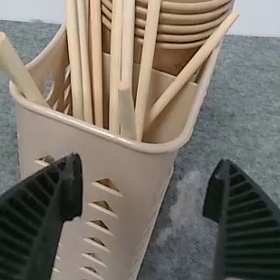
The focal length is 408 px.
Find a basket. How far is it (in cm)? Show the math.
Pixel: (113, 171)
Opposite edges: (17, 130), (167, 184)
Span in pixels = √((167 - 17)² + (184 - 130)²) = 159 px
Physical span ≈ 6.9 cm
Depth = focal length × physical span / span in pixels = 408 × 6.9 / 159 = 17.7 cm
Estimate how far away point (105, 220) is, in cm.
19.0
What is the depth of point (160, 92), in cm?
22.0
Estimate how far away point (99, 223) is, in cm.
20.2
